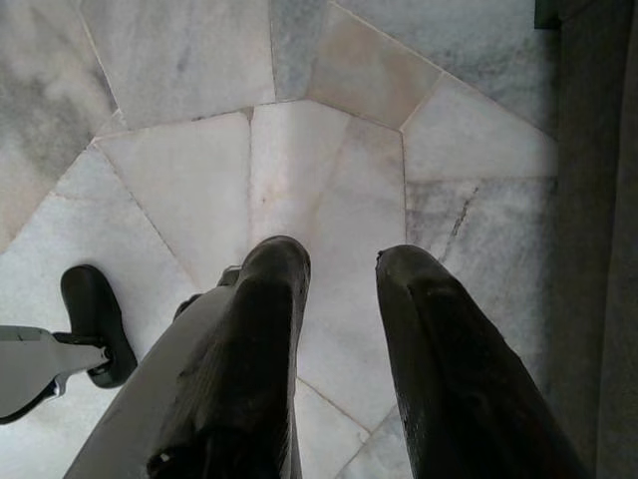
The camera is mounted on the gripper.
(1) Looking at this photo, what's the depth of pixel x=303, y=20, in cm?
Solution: 62 cm.
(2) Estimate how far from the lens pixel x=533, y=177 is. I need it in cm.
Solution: 66 cm.
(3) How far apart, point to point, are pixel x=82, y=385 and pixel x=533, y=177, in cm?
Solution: 81 cm.
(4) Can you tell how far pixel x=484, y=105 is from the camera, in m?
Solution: 0.65 m.
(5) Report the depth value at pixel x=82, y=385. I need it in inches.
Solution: 25 in.
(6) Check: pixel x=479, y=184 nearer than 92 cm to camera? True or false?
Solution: True.
